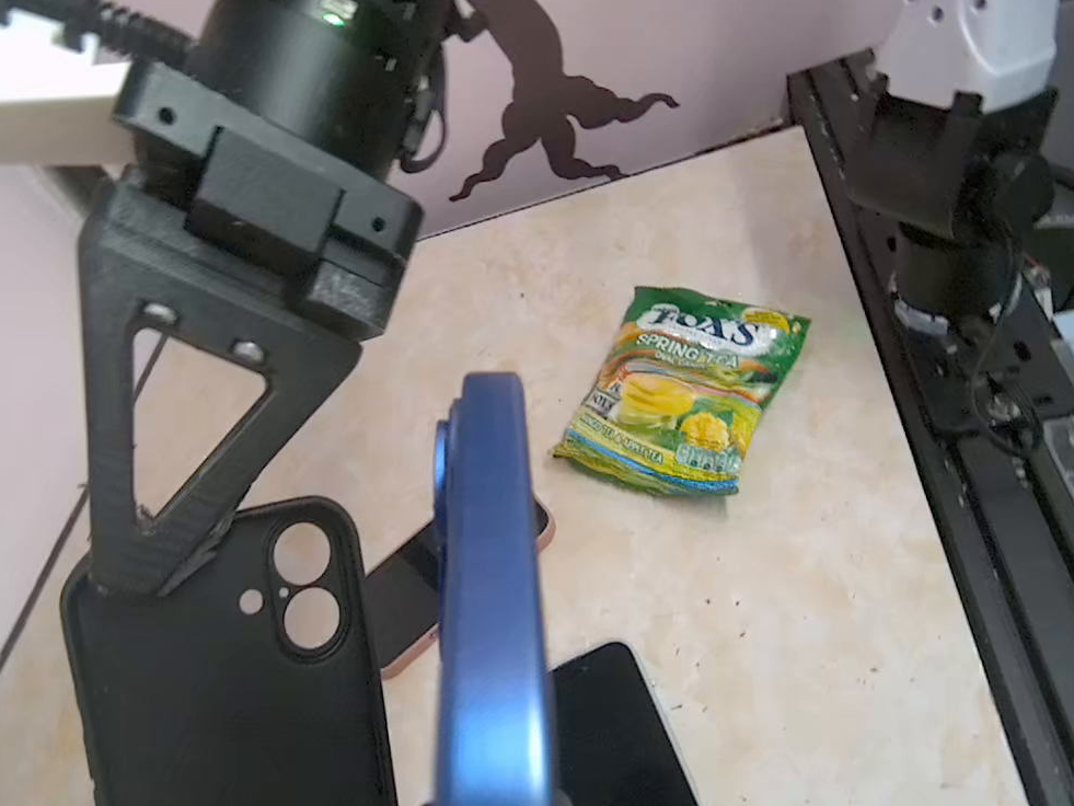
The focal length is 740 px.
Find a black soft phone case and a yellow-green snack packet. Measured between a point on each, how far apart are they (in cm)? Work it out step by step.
Black soft phone case: at (233, 728), depth ≈ 19.4 cm
Yellow-green snack packet: at (701, 359), depth ≈ 49.3 cm
Gap across the image ≈ 24.3 cm
Depth gap = 49.3 - 19.4 = 29.9 cm
Distance = √(gap across the image² + depth gap²) = √(24.3² + 29.9²) = 38.5 cm
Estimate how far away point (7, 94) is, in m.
0.16
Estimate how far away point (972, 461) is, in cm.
40.5
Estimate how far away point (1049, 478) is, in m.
0.38
